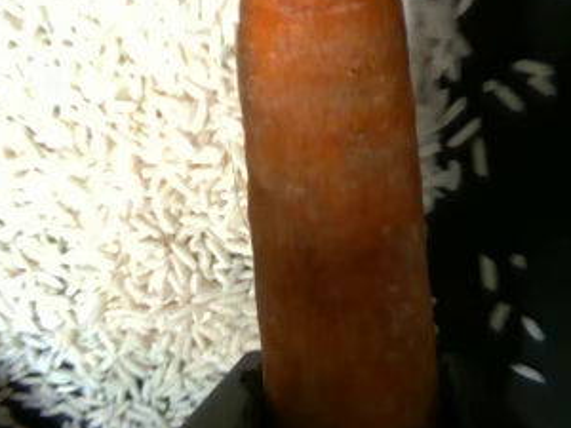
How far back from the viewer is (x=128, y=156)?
0.417 feet

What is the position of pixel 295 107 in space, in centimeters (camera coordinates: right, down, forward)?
(0.1, -1.3, 7.3)

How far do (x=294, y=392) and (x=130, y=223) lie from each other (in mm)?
65

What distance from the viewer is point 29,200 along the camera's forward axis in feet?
0.44

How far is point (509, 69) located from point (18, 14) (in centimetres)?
9.6

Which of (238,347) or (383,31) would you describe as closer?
(383,31)

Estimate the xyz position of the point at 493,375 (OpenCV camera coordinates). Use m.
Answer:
(0.043, 0.033, 0.127)

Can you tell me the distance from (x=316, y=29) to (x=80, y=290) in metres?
0.09

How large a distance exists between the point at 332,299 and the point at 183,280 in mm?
63

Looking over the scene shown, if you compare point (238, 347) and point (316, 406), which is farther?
point (238, 347)

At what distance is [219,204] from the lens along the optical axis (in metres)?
0.13

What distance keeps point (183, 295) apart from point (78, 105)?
0.04 m

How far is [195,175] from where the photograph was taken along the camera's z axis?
12.6cm

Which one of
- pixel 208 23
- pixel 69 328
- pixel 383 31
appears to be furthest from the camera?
pixel 69 328

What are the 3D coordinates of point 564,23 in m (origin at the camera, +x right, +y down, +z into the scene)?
(0.051, -0.035, 0.106)

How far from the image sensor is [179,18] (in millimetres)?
118

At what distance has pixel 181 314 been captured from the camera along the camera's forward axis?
0.13 m

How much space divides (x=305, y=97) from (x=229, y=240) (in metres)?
0.06

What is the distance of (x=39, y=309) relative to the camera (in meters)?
0.14

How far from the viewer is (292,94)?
2.87 inches

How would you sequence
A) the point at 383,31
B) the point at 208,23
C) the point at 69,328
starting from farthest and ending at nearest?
the point at 69,328
the point at 208,23
the point at 383,31

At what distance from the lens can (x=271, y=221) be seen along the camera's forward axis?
7.8 centimetres

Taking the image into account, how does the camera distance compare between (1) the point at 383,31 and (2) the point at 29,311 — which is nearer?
(1) the point at 383,31
